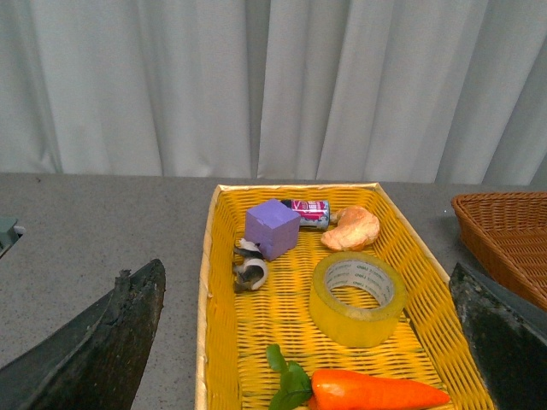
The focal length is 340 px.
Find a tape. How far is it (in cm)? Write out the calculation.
Position in the image: (354, 326)
Opposite edges: (312, 282), (398, 317)
Span in pixels = sqrt((398 - 312)^2 + (317 - 282)^2) = 93 px
True span: about 10.1 cm
Depth = focal length * true span / span in pixels = 340 * 10.1 / 93 = 36.9 cm
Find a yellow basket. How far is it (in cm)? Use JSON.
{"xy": [426, 350], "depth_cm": 38.7}
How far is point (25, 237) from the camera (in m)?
0.531
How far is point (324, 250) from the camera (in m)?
0.528
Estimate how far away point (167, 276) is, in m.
0.474
